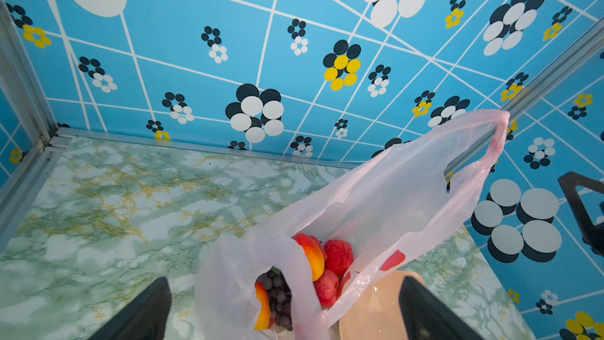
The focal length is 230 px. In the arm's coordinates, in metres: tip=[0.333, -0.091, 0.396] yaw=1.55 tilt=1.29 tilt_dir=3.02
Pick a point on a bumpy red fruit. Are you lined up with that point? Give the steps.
Bumpy red fruit: pixel (338, 255)
Where the gripper would land if lowered vertically: below the image
Offset right in the image ≈ 0.230 m
Offset up in the image ≈ 0.179 m
Image right, in the arm's axes = (cos(yaw), sin(yaw)) = (cos(1.55), sin(1.55)) = (0.021, 1.000)
Image up, in the arm's axes = (-sin(yaw), cos(yaw)) = (-1.000, 0.021)
Move = offset right × image right + offset up × image up = 0.230 × (0.021, 1.000) + 0.179 × (-1.000, 0.021) = (-0.174, 0.234) m
New position = tip + move = (0.333, -0.091) + (-0.174, 0.234) = (0.159, 0.143) m
Distance to move = √((-0.174)² + 0.234²) = 0.292 m
Lined up (within 0.02 m)? 0.292 ≥ 0.02, so no
